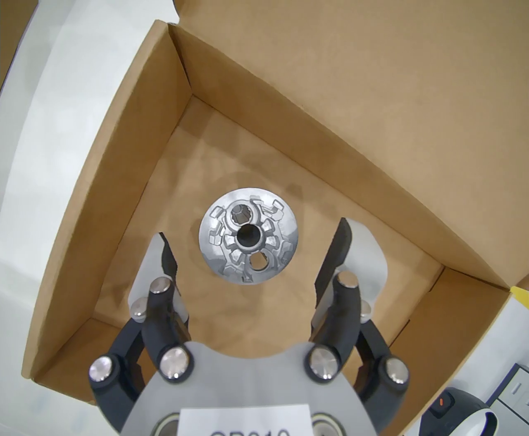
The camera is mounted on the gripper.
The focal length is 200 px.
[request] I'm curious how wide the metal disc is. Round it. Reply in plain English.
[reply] 6 cm or so.
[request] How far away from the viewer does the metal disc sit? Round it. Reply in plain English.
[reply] Maybe 11 cm.
